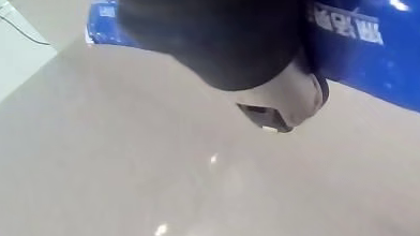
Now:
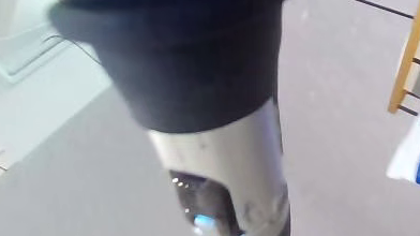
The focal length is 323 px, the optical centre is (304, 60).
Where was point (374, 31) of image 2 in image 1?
out of view
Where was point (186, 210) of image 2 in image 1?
on the gripper
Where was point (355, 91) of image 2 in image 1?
hidden
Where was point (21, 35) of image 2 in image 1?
out of view
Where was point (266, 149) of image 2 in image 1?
on the gripper
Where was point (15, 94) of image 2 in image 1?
out of view
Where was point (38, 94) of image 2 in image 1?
out of view
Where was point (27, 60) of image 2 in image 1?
out of view
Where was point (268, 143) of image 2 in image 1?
on the gripper
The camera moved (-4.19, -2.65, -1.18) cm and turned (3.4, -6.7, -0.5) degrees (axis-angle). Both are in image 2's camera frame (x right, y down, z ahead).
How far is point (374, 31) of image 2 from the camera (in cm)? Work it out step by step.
Same point in image 1: out of view, so can't triangulate
Estimated depth ~ 47.5 cm
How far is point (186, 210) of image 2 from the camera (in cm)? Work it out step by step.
Same point in image 1: it moves with the camera, so can't triangulate
Estimated depth ~ 7.0 cm
